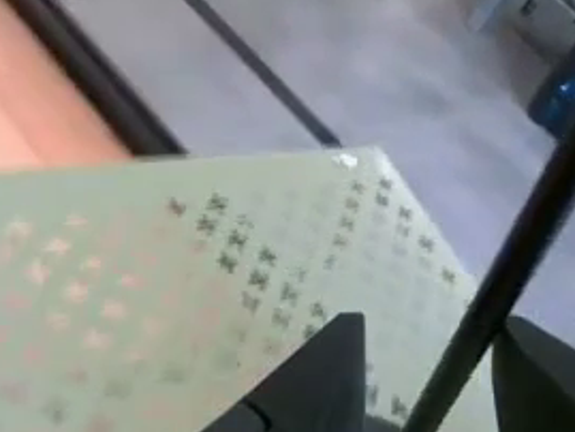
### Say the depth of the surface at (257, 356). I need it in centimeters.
It's about 20.7 cm away.

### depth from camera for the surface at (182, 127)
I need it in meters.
It's 1.781 m away.

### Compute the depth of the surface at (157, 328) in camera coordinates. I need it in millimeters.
Close to 199 mm.

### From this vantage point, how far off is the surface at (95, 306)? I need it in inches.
7.7 in, roughly.

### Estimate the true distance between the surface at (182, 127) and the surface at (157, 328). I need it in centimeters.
161.7 cm or so.

